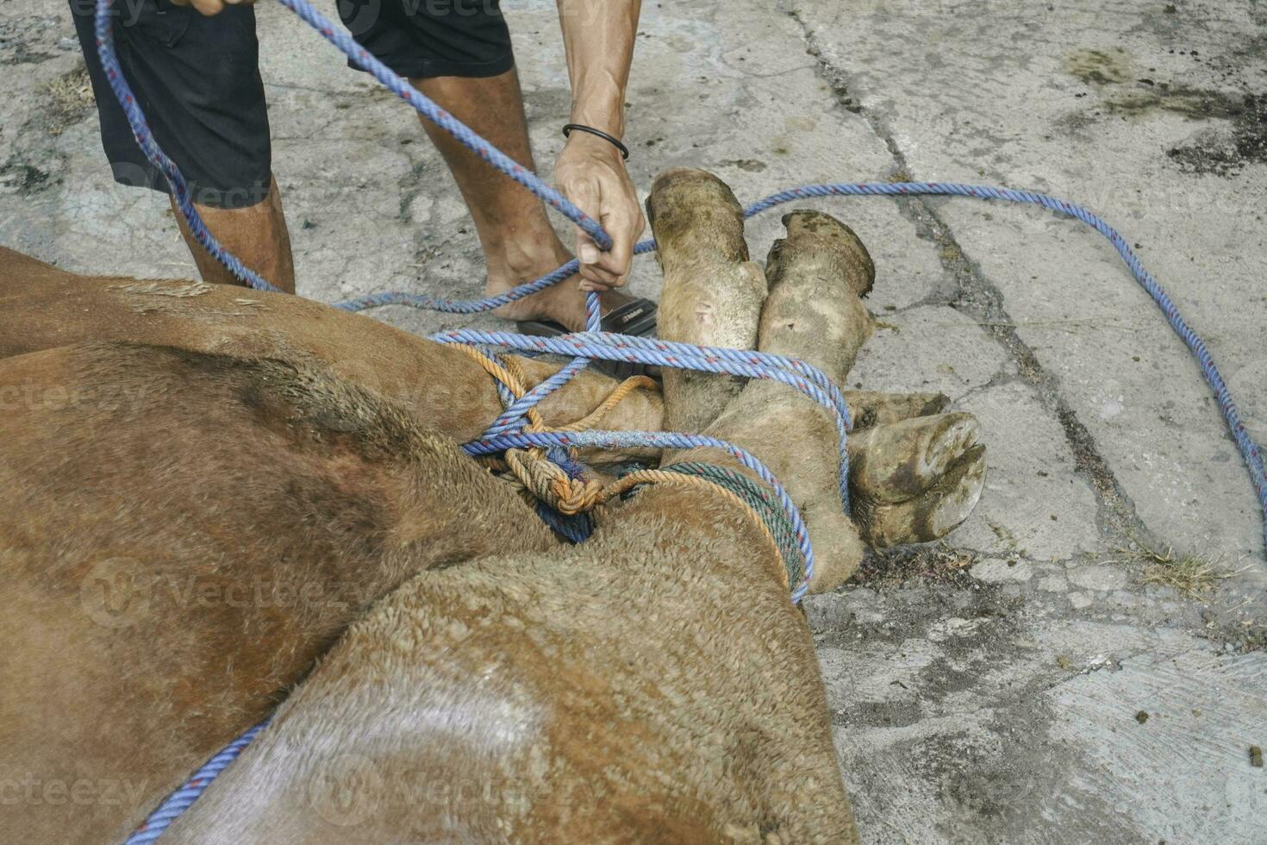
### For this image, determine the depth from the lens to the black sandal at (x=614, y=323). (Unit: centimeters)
160.7 cm from the camera.

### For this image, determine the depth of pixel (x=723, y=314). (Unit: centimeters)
138.6 cm from the camera.

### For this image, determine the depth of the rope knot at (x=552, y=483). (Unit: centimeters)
121.5 cm from the camera.

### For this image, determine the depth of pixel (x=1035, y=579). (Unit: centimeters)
141.9 cm from the camera.

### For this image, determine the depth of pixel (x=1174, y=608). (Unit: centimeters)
138.5 cm from the camera.

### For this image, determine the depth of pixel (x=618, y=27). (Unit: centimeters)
139.4 cm from the camera.

